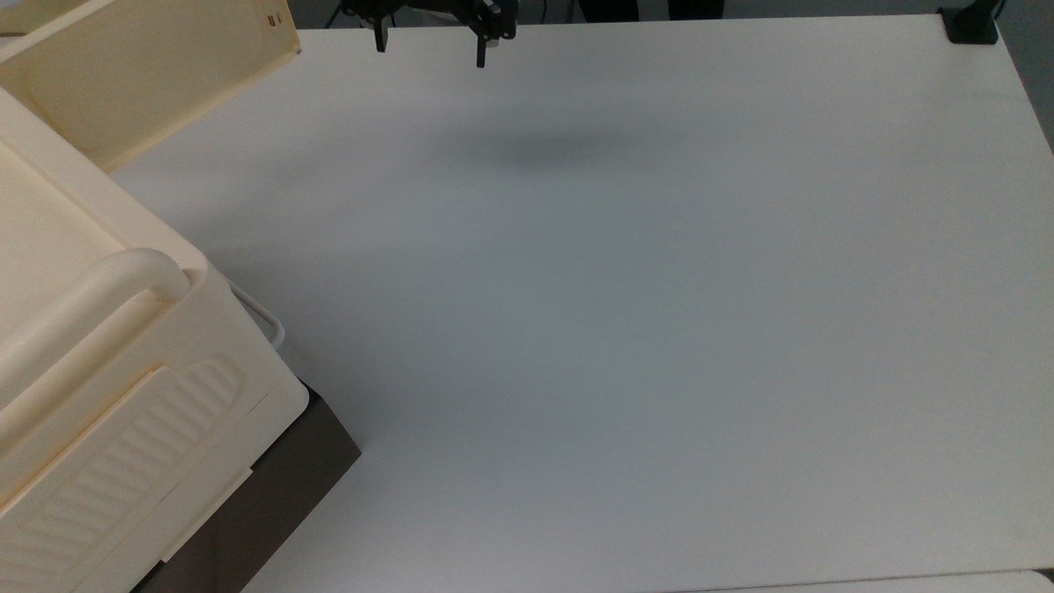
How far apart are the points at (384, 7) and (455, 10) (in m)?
0.062
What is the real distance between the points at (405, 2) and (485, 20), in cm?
7.4
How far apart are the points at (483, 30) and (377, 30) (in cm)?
9.8
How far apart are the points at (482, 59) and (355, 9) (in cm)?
12.2
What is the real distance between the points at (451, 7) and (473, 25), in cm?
3.0
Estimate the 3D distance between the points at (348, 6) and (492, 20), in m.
0.125
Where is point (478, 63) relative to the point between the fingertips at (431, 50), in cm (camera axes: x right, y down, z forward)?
4.5, 1.4, -0.7
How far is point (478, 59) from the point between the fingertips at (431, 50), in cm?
4.8
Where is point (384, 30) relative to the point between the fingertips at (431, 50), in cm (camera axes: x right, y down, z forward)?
-4.0, -1.0, -2.5
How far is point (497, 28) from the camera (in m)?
0.650
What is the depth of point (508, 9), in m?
0.620
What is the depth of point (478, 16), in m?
0.636
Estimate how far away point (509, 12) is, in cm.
62.4
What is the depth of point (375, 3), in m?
0.645
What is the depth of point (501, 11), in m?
0.624
